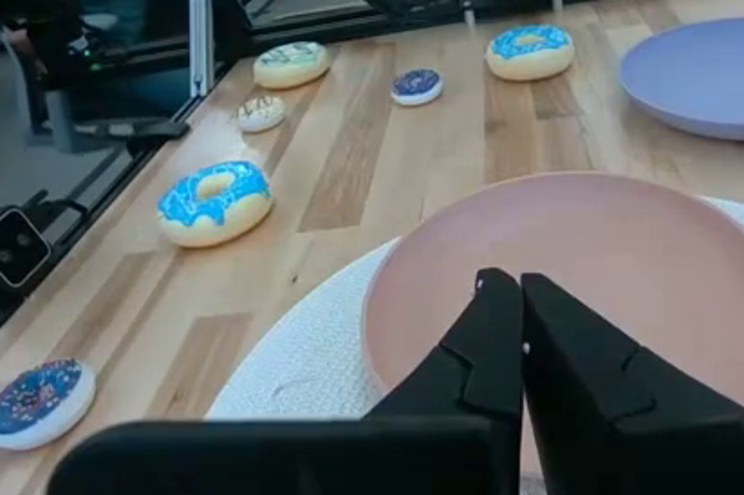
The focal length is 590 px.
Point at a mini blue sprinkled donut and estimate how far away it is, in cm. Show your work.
Pixel: (217, 201)
Endpoints: (162, 231), (266, 179)
Span in pixels = sqrt((266 - 162)**2 + (231 - 179)**2) = 116 px
True span ~ 7.8 cm
Depth = focal length * true span / span in pixels = 590 * 7.8 / 116 = 39.7 cm
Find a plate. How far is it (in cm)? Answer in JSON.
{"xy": [735, 78], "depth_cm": 47.5}
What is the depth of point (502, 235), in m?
0.347
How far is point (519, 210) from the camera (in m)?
0.355
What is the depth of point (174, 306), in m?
0.364
